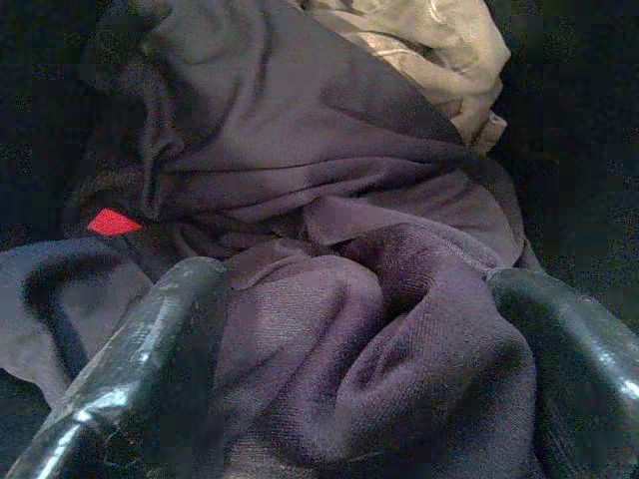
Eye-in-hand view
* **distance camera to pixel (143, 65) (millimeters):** 197
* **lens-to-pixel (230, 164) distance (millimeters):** 187
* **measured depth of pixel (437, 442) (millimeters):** 72
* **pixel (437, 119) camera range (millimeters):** 205
